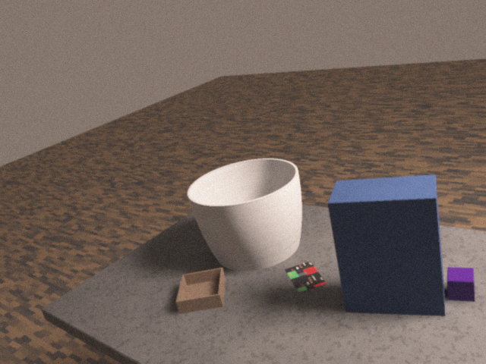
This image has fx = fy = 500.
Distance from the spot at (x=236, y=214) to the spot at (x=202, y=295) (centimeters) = 17.1
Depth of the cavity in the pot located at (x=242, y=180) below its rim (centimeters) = 15.6
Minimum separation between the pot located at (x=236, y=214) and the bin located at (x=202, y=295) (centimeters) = 2.3
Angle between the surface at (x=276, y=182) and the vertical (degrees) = 6
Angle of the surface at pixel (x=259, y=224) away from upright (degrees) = 5
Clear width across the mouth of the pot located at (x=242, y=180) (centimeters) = 22.1
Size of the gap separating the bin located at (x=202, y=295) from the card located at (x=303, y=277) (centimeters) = 11.9
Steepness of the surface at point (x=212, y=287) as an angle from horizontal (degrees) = 0
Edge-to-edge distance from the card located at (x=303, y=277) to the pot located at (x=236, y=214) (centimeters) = 2.7
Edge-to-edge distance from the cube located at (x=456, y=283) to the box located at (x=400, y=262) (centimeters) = 0.5
